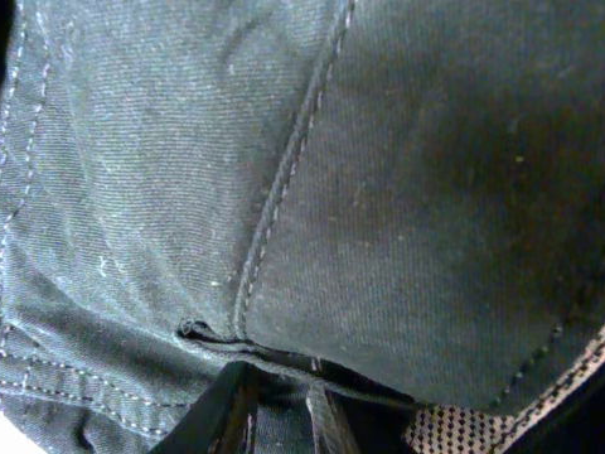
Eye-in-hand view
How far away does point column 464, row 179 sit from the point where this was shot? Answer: 6.4 cm, roughly.
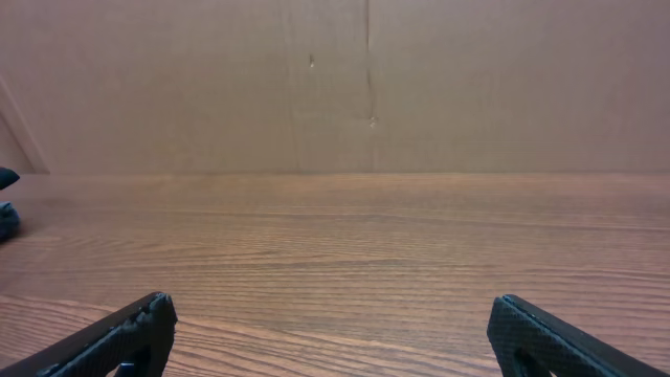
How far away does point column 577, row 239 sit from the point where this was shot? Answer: 40.4 cm, roughly.
